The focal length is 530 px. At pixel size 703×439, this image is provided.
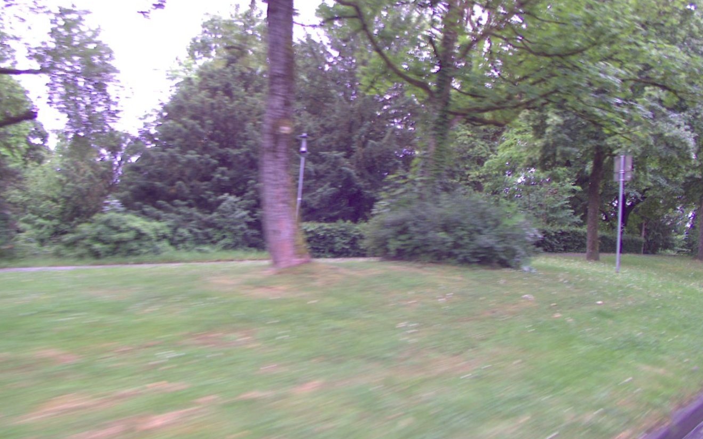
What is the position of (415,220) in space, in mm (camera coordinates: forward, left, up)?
(10385, -1207, -14)

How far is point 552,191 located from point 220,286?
25949 mm

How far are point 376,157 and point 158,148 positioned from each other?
355 inches

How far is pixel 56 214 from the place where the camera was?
28.9 m

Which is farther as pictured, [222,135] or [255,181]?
[255,181]

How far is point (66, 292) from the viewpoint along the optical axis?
6099mm

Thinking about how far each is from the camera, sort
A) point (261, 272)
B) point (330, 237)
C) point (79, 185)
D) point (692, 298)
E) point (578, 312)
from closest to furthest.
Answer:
point (578, 312), point (261, 272), point (692, 298), point (330, 237), point (79, 185)

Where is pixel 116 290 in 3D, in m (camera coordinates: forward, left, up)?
(6.48, 3.00, -0.87)

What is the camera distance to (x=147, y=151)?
63.0 ft

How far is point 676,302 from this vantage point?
9.15 metres

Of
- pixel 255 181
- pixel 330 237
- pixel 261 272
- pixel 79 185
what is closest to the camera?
pixel 261 272

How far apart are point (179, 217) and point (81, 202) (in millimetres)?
12798

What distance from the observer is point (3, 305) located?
16.9 feet

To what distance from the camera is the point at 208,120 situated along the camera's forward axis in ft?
64.3

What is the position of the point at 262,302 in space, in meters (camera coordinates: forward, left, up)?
(6.17, 1.06, -0.94)

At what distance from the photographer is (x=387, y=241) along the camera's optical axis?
431 inches

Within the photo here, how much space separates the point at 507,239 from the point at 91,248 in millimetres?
12125

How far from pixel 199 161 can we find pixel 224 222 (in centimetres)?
320

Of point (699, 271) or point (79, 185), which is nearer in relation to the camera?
point (699, 271)

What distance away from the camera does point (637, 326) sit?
23.1 ft

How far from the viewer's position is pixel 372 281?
25.2 ft

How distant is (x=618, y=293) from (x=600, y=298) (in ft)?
2.71

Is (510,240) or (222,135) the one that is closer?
(510,240)
